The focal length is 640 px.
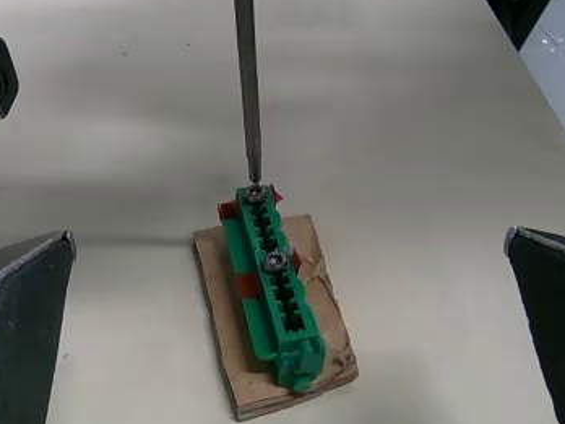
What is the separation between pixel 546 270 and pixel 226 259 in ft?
0.25

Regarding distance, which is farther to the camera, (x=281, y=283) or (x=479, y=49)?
(x=479, y=49)

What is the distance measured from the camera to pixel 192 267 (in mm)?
154

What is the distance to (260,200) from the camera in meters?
0.14

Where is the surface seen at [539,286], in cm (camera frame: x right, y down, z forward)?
(3.8, 1.1, 9.6)

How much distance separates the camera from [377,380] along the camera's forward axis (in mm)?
135

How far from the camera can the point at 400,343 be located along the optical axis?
5.56 inches

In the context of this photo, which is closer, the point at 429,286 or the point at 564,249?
the point at 564,249

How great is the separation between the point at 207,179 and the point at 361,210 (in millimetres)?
43

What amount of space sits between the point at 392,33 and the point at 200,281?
0.13 metres

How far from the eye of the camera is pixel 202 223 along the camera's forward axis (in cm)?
16.4

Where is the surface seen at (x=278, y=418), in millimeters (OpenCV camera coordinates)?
(-1, 42, 129)

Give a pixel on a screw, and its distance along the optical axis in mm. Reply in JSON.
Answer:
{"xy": [257, 194], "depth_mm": 147}

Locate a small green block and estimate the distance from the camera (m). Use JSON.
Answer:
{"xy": [278, 288], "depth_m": 0.133}

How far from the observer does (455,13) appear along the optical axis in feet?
0.80

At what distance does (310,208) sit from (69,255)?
3.18 inches

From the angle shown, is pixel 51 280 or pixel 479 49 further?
pixel 479 49

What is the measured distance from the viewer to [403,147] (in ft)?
0.62

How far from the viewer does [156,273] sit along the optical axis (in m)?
0.15
